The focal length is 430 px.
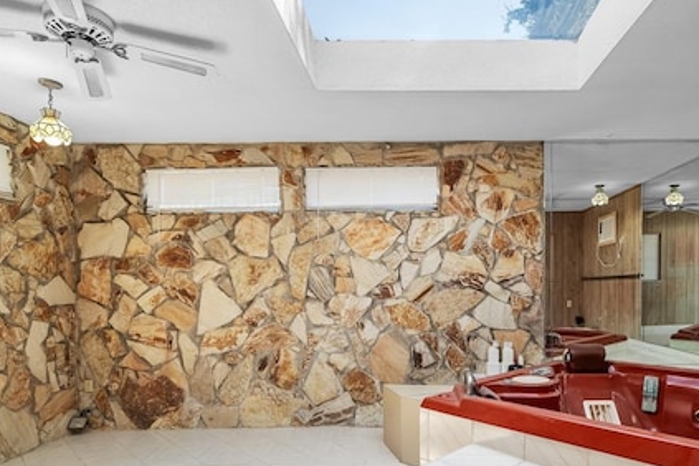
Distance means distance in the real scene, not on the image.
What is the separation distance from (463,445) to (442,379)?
152cm

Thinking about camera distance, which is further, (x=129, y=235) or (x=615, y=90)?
(x=129, y=235)

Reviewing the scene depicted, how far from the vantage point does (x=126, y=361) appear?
11.4 feet

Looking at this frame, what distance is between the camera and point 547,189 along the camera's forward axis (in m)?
3.35

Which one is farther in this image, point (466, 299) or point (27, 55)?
point (466, 299)

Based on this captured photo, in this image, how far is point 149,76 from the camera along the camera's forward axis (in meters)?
2.52

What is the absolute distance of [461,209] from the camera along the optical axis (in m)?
3.39

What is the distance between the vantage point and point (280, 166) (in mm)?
3553

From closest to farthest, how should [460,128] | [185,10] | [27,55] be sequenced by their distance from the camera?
[185,10], [27,55], [460,128]

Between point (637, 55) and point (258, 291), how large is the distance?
286 centimetres

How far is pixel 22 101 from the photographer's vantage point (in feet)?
9.53

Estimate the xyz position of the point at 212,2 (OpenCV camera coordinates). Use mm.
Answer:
(-542, -912, 1880)

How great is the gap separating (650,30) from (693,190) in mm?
1939

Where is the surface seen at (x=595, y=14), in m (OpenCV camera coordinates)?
(1.28, -1.11, 2.26)

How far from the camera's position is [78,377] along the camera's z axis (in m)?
3.51

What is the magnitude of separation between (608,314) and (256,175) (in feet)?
9.96

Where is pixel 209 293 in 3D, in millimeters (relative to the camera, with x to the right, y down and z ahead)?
(-1115, 507, 3469)

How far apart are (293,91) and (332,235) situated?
120 cm

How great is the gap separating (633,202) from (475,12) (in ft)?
6.68

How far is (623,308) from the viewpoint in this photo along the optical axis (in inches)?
125

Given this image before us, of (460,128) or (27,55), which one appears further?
(460,128)

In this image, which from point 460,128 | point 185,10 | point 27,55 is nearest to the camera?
point 185,10

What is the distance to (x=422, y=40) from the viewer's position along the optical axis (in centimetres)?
256
